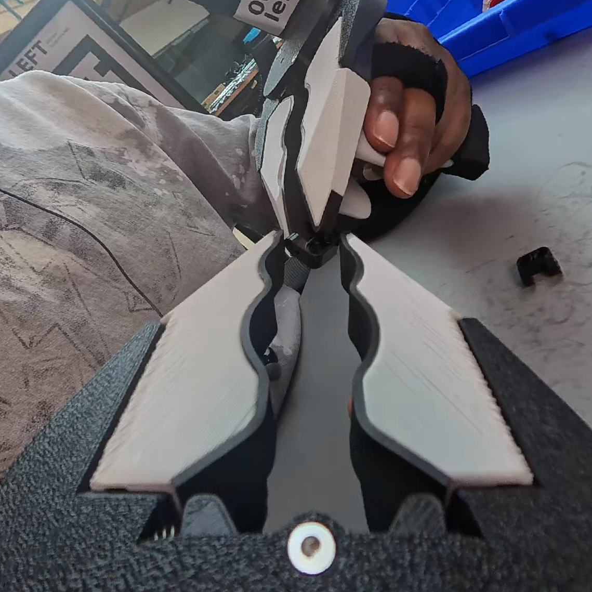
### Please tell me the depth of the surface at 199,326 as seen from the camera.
9.5cm

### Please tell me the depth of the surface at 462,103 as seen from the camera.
21.7cm

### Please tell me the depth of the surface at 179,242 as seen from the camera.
33.1cm

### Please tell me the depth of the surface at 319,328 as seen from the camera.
31.4cm

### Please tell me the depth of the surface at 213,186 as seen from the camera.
42.5cm

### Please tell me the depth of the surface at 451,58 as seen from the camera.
21.7cm

